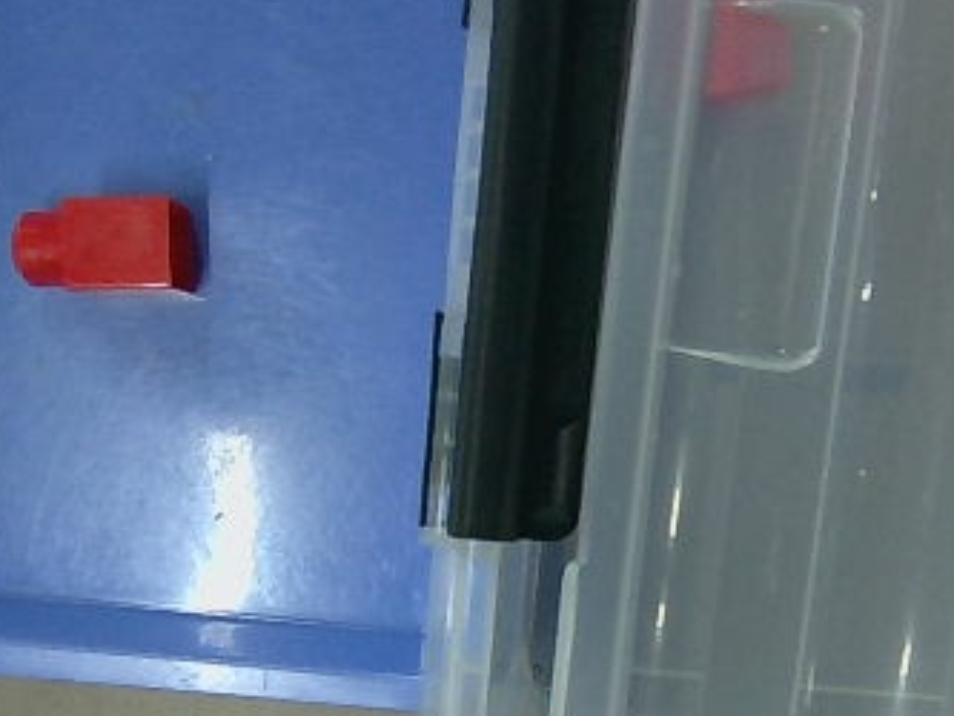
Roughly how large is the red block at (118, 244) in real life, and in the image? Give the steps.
Actual span ≈ 6.3 cm
Edge pixels: (12, 244), (199, 244)
Apparent span = 199 − 12 = 187 px
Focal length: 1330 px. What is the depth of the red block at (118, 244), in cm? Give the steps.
Depth = focal length × actual span / apparent span = 1330 × 6.3 / 187 = 44.8 cm
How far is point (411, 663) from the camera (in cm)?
48.3
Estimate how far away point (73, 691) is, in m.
0.502
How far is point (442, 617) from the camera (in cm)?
32.9
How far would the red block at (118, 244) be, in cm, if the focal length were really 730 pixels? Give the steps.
Depth = focal length × actual span / apparent span = 730 × 6.3 / 187 = 24.6 cm
